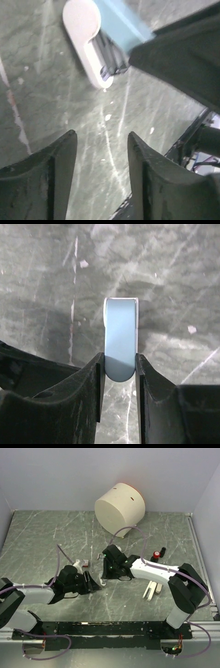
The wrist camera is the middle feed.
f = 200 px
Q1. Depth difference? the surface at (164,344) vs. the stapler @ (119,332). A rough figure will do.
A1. ~0.04 metres

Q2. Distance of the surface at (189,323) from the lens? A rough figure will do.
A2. ~0.16 metres

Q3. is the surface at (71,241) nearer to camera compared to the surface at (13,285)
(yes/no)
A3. yes

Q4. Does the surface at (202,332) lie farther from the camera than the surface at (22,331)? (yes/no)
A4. no

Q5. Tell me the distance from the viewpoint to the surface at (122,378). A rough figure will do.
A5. ~0.14 metres

